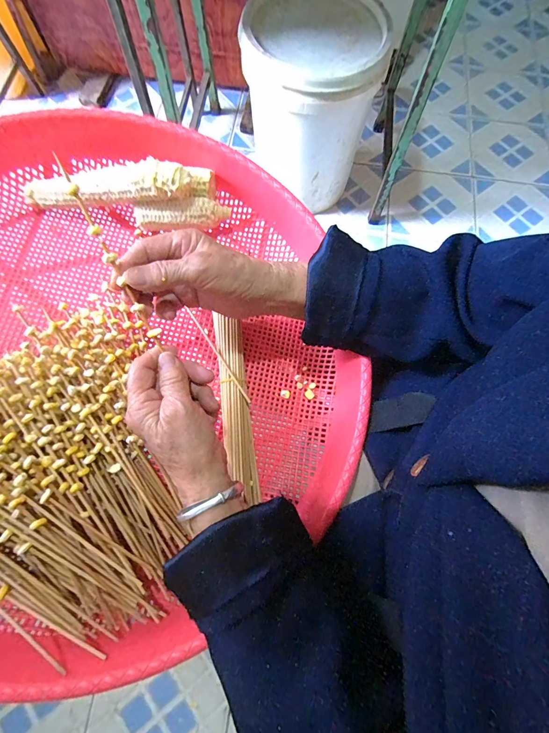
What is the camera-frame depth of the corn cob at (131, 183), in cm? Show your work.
Opposite edges: (23, 190), (213, 175)
Actual size across the line of sight ≈ 20.3 cm
Apparent size = sqrt((213 - 23)^2 + (190 - 175)^2) = 191 px
Focal length ≈ 340 px
Depth = focal length * actual size / apparent size = 340 * 20.3 / 191 = 36.1 cm
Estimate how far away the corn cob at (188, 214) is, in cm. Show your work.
Opposite edges: (133, 214), (231, 213)
Actual size across the line of sight ≈ 11.1 cm
Apparent size = sqrt((231 - 133)^2 + (214 - 213)^2) = 98 px
Depth = focal length * actual size / apparent size = 340 * 11.1 / 98 = 38.5 cm
